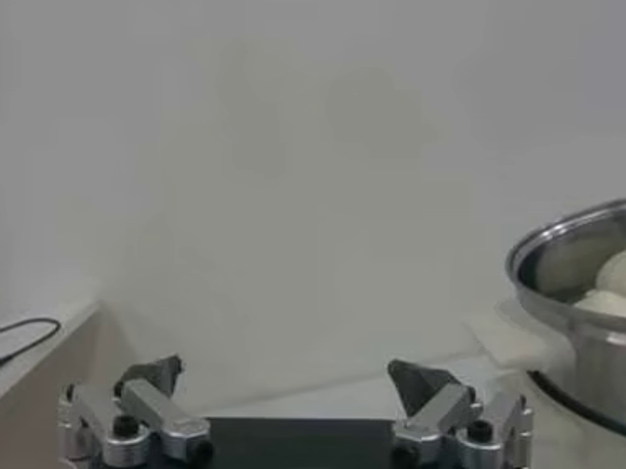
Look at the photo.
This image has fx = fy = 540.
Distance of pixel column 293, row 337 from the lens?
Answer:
Its depth is about 29.6 in.
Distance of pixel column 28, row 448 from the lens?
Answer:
Its depth is about 31.6 in.
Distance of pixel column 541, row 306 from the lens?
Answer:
Its depth is about 14.2 in.
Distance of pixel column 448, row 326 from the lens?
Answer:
Its depth is about 29.2 in.
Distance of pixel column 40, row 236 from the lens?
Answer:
Its depth is about 29.1 in.
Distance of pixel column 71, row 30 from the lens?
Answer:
Its depth is about 27.2 in.
